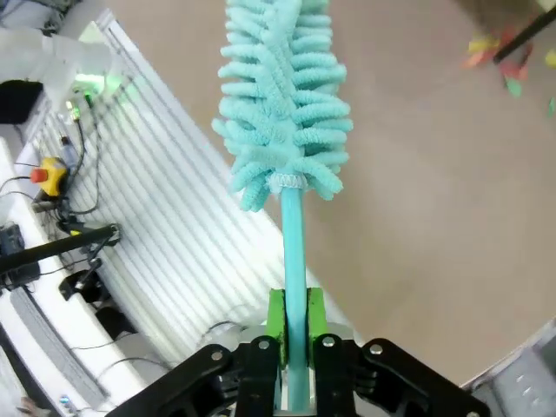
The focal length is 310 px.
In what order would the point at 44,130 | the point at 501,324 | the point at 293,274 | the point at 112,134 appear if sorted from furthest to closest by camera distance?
the point at 44,130 > the point at 112,134 > the point at 501,324 > the point at 293,274

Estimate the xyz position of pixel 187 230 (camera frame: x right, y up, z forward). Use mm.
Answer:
(-184, -32, 631)

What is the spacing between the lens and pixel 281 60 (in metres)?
0.136

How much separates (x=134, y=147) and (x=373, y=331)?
0.593 metres

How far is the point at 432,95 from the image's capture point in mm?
358

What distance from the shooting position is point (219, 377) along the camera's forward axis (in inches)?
3.71

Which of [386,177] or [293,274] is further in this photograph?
[386,177]

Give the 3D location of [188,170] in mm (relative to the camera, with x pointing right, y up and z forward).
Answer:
(-177, 89, 611)

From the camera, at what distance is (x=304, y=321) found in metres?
0.126

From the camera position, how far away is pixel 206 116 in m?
0.435

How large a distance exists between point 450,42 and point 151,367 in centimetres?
89.3

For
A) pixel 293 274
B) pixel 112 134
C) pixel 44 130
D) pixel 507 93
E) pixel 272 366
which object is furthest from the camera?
pixel 44 130

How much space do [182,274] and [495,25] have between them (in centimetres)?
73.7

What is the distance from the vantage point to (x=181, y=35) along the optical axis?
42.3 cm

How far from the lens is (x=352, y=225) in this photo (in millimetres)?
415

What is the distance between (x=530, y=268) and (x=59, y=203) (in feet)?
3.350

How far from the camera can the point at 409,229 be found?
397 millimetres

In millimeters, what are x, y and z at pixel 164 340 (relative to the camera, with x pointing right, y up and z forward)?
(-273, -308, 696)

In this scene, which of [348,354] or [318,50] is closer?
[348,354]

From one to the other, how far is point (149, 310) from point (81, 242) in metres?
0.287

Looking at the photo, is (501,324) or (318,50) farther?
(501,324)

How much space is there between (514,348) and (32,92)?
2530 mm

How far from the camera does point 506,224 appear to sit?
1.179 ft
